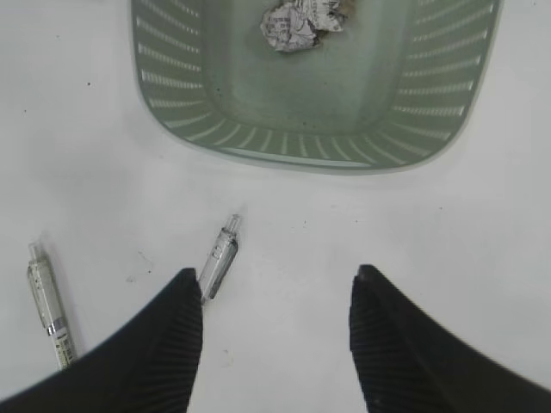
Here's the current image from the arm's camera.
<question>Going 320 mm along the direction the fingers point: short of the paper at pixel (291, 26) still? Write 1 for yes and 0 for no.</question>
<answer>0</answer>
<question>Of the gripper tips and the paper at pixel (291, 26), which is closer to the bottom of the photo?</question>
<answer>The gripper tips.</answer>
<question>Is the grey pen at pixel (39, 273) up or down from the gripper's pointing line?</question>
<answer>Down.</answer>
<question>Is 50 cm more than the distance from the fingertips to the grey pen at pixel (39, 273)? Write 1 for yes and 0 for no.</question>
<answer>1</answer>
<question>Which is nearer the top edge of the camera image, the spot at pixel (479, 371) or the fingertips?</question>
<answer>The fingertips.</answer>
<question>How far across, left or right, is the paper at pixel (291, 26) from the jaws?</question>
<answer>14 mm to the right.</answer>
